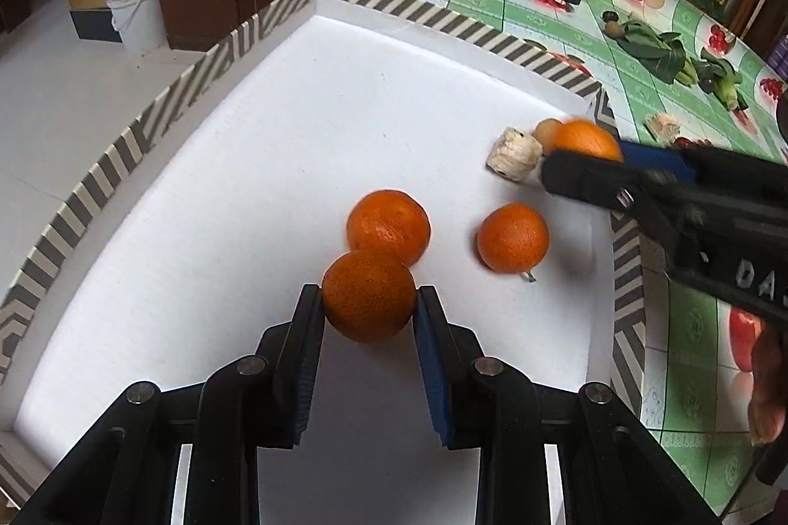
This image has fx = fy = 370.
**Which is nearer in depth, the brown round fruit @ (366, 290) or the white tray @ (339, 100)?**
The brown round fruit is nearer the lens.

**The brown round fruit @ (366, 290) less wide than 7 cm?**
Yes

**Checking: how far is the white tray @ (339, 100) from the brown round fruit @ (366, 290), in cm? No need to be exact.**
Close to 13 cm.

